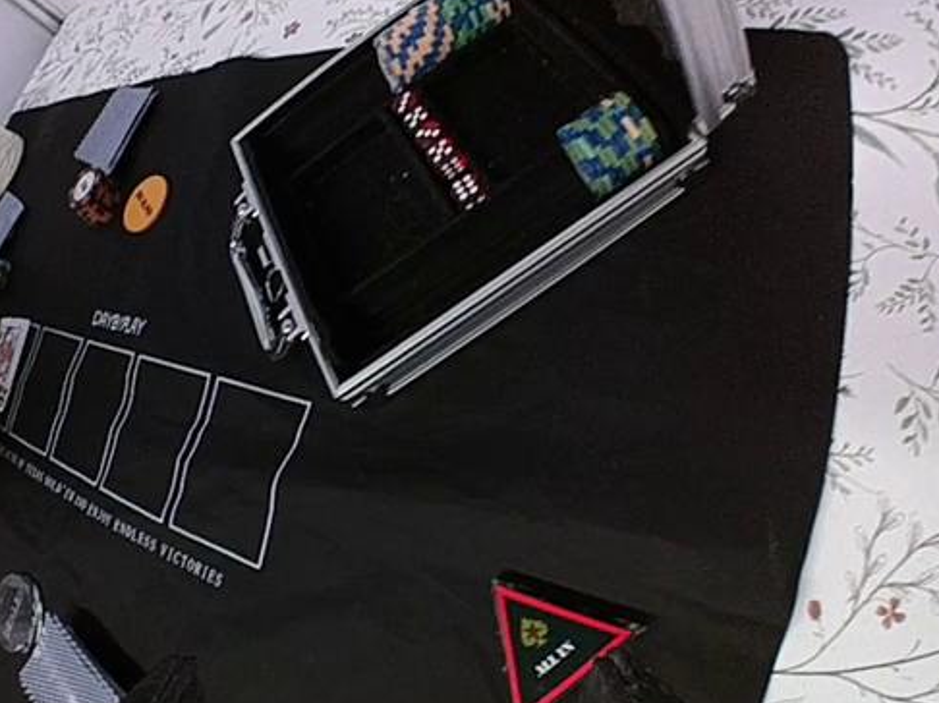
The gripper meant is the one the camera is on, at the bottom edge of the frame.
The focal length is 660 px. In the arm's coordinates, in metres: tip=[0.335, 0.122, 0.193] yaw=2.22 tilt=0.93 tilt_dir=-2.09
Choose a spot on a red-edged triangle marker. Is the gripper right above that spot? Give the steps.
Red-edged triangle marker: at (551, 644)
Going straight down, the gripper lands at: (597, 625)
Offset right in the image ≈ -0.020 m
Offset up in the image ≈ -0.006 m
Image right, in the arm's axes = (cos(yaw), sin(yaw)) = (cos(2.22), sin(2.22)) = (-0.605, 0.797)
Image up, in the arm's axes = (-sin(yaw), cos(yaw)) = (-0.797, -0.605)
Move = offset right * image right + offset up * image up = -0.020 * (-0.605, 0.797) + (-0.006) * (-0.797, -0.605) = (0.017, -0.012) m
New position = tip + move = (0.335, 0.122) + (0.017, -0.012) = (0.352, 0.110) m
Length of the move = sqrt(0.017^2 + (-0.012)^2) = 0.021 m
Lined up (within 0.02 m)? 0.021 >= 0.02, so no
